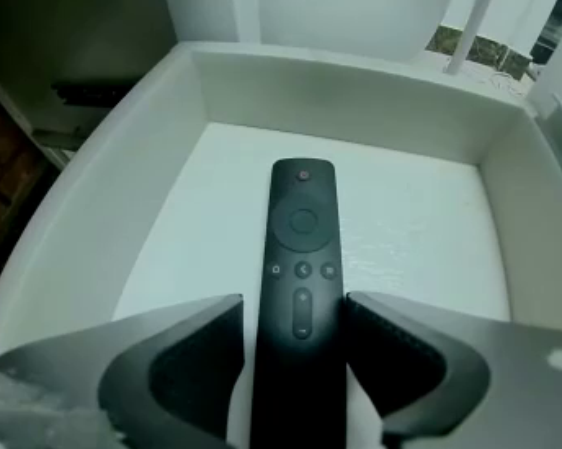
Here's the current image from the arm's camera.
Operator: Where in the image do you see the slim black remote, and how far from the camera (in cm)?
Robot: (299,301), 12.3 cm
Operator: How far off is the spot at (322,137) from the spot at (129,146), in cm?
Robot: 11.7 cm
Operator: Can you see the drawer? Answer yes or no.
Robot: yes
